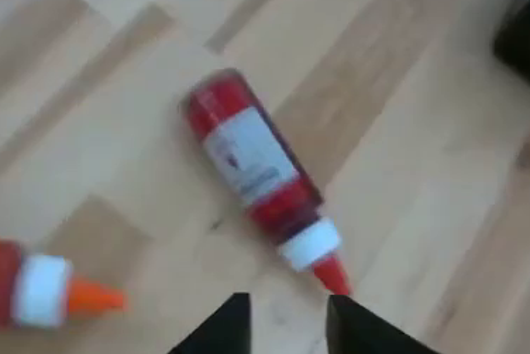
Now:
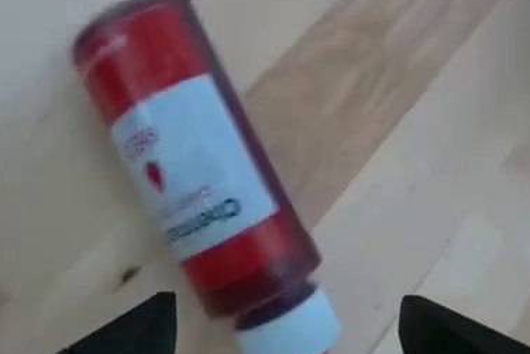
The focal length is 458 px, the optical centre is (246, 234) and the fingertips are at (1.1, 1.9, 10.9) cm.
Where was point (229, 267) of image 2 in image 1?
[272, 206]
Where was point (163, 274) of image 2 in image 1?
[234, 225]
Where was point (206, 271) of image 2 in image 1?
[262, 208]
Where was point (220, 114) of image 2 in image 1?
[263, 126]
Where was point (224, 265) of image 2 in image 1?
[270, 205]
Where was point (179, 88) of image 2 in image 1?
[239, 116]
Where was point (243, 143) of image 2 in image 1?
[276, 140]
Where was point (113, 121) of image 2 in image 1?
[204, 138]
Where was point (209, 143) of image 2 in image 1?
[257, 141]
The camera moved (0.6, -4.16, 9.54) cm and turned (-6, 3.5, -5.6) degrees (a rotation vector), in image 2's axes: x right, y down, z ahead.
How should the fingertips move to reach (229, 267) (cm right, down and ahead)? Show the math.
Same point in image 1: (272, 206)
Lens distortion: small
With the camera's turn undone = (272, 206) rotated by (6, -3.5, 5.6) degrees = (249, 159)
Parallax in y = 159 - 267 = -108 px
Pixels from centre = 159 - 234 = -75 px
Depth = (focal length · move down - pixels from centre · move ahead) / parallax = (458 · (-4.16) - (-75) · 9.54) / (-108) = (-1905.28 - (-715.5)) / (-108) = -1189.78 / (-108) = 11.0 cm
Right of the camera = (x - centre x) · depth / focal length = (229 - 246) · 11.0 / 458 = -0.4 cm
Down from the camera = (y - centre y) · depth / focal length = (267 - 234) · 11.0 / 458 = 0.8 cm
Offset = (right, down, depth) - fingertips = (-0.4, 0.8, 11.0) - (1.1, 1.9, 10.9) = (-1.5, -1.1, 0.1) cm
Between the fingers? maybe
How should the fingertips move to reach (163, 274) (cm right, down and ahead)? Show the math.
Same point in image 1: (234, 225)
Lens distortion: small
With the camera's turn undone = (234, 225) rotated by (6, -3.5, 5.6) degrees = (209, 174)
Parallax in y = 174 - 274 = -100 px
Pixels from centre = 174 - 234 = -60 px
Depth = (focal length · move down - pixels from centre · move ahead) / parallax = (458 · (-4.16) - (-60) · 9.54) / (-100) = (-1905.28 - (-572.4)) / (-100) = -1332.88 / (-100) = 13.3 cm
Right of the camera = (x - centre x) · depth / focal length = (163 - 246) · 13.3 / 458 = -2.4 cm
Down from the camera = (y - centre y) · depth / focal length = (274 - 234) · 13.3 / 458 = 1.2 cm
Offset = (right, down, depth) - fingertips = (-2.4, 1.2, 13.3) - (1.1, 1.9, 10.9) = (-3.5, -0.7, 2.4) cm
Between the fingers? no
